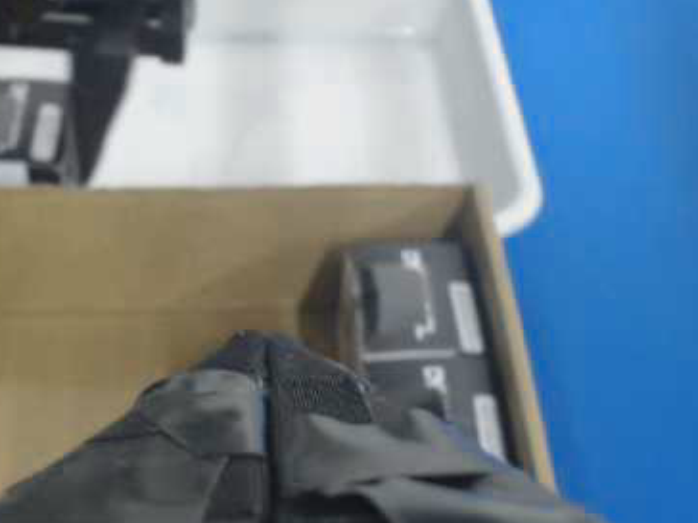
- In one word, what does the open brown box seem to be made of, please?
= Cardboard
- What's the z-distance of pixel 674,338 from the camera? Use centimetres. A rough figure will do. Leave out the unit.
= 54
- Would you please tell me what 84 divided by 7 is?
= 12
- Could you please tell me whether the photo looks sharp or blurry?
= Rather blurry
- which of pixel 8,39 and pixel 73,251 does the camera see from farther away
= pixel 73,251
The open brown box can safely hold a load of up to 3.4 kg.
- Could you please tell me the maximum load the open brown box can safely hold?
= 3.4 kg
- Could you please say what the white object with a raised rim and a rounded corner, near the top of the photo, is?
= It appears to be a white plastic tray or bin.
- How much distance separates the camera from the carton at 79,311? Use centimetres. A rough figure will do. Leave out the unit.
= 52
